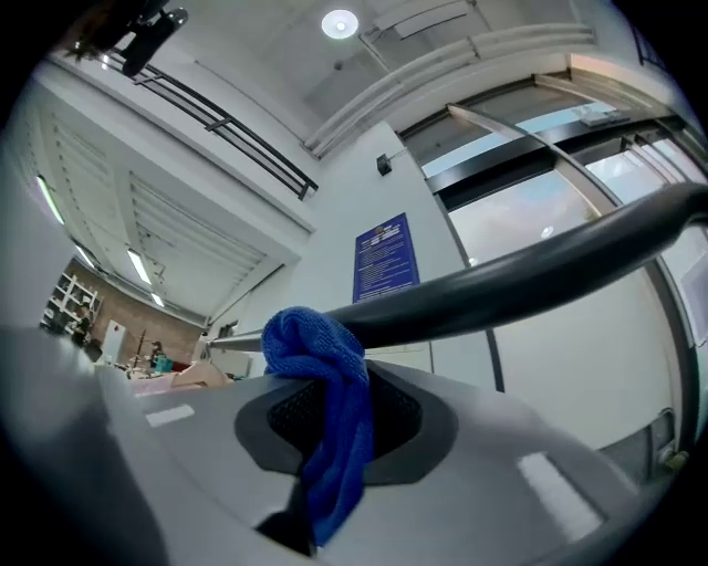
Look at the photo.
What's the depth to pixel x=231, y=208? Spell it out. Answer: ninety-five centimetres
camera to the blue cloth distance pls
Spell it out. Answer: eight centimetres
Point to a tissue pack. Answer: not in the image
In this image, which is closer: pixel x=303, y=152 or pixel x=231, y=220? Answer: pixel x=231, y=220
